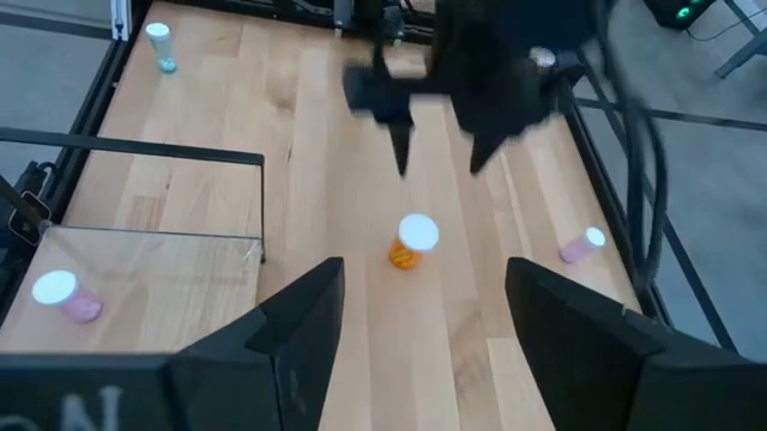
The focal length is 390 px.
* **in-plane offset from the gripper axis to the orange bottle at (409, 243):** Right 1.7 centimeters, down 12.4 centimeters.
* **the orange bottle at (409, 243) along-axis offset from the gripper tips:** 28.9 centimeters.
